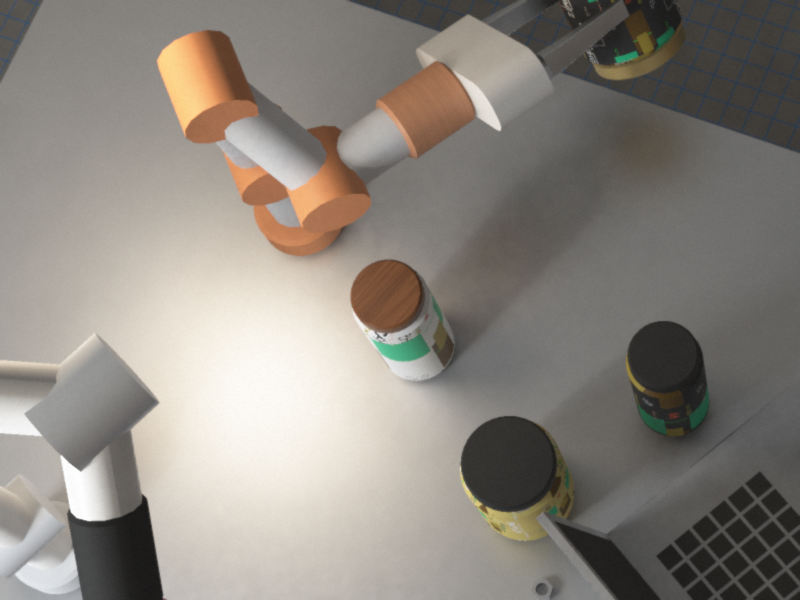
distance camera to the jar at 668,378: 153 centimetres.
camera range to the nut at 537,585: 164 centimetres.
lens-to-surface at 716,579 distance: 161 centimetres.
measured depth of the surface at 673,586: 161 centimetres.
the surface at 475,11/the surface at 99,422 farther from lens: The surface at 475,11.
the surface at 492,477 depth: 156 centimetres.
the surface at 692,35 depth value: 265 centimetres.
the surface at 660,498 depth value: 164 centimetres.
